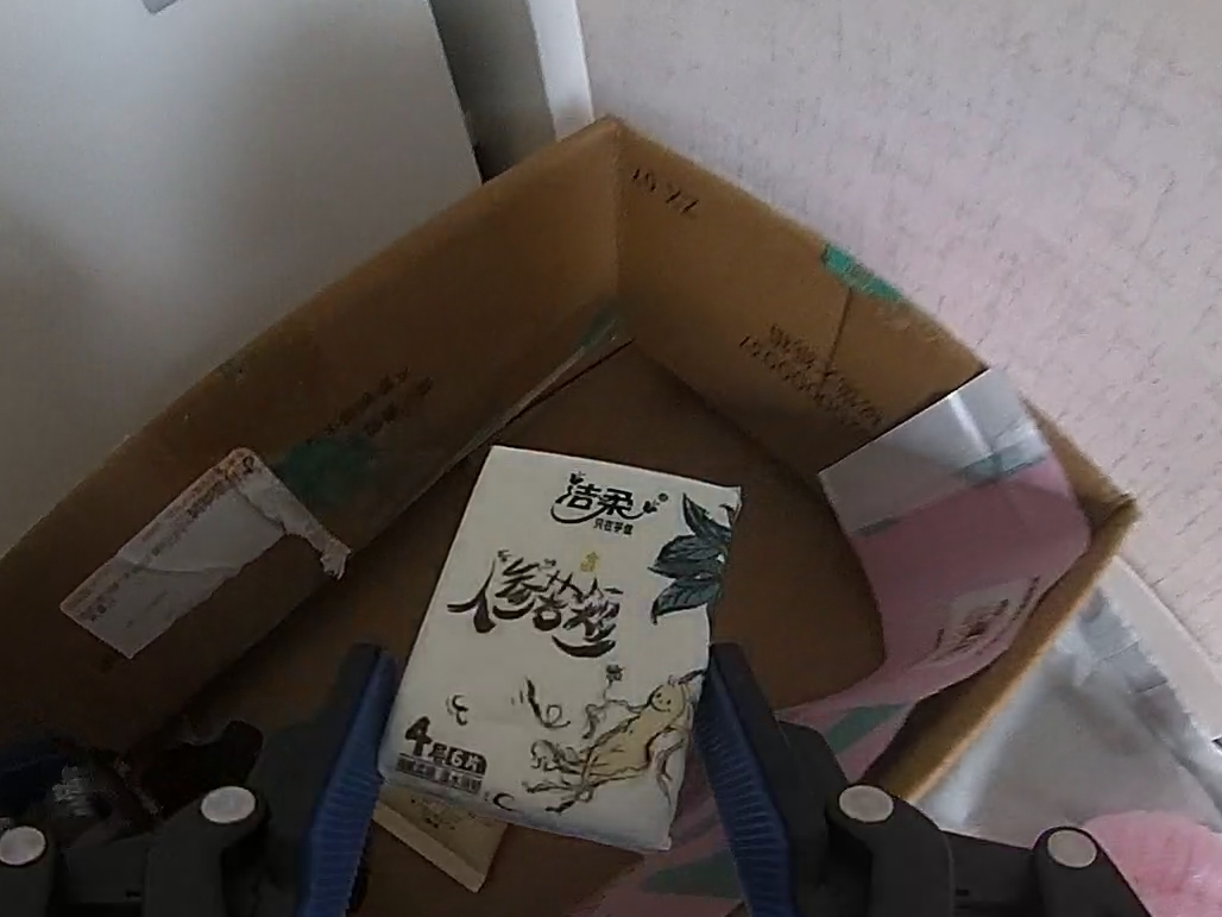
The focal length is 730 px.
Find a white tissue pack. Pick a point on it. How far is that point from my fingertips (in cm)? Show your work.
Where the fingertips would meet: pixel (549, 670), depth ≈ 12.9 cm
White tissue pack: pixel (569, 644), depth ≈ 10.8 cm
Forward = object depth − fingertip depth = 10.8 − 12.9 = -2.1 cm
Right of the fingertips ≈ 0.3 cm
Down from the fingertips ≈ -1.0 cm
Straight-line distance = √(forward² + right² + down²) = √((-2.1)² + 0.3² + (-1.0)²) = 2.3 cm
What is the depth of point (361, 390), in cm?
20.5
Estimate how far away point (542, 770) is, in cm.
9.9
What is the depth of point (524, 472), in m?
0.128
